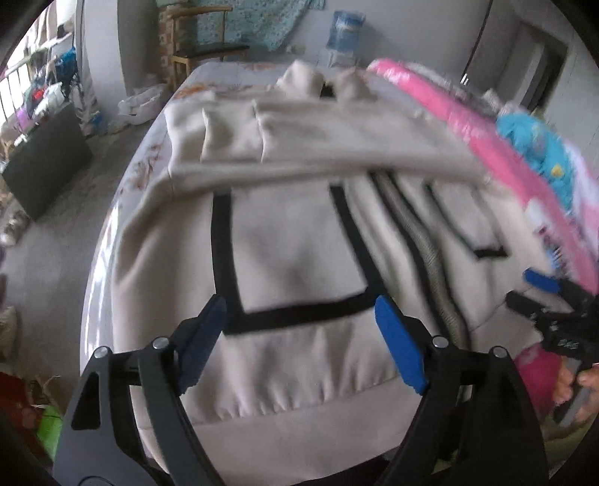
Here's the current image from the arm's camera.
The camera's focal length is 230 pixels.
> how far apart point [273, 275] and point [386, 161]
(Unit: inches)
7.2 in
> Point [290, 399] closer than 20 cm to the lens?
Yes
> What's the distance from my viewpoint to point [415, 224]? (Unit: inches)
8.0 in
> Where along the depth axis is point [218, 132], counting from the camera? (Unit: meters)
0.224 m
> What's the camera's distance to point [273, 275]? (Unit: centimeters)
15.6 cm
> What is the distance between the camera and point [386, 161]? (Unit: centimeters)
24.0 cm
